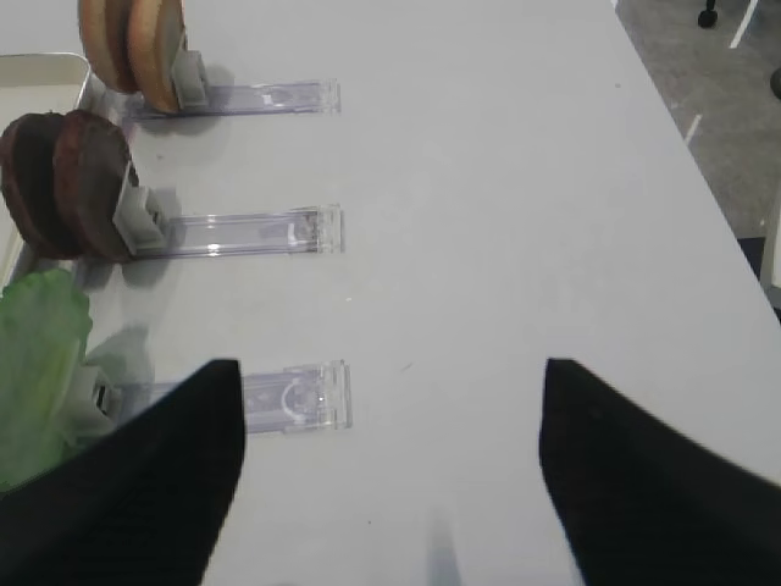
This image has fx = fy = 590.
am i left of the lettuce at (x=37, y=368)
no
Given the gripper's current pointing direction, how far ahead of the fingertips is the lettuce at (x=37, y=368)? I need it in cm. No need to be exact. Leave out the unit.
14
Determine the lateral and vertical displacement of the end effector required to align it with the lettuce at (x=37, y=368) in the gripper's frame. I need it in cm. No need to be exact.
left 16, down 8
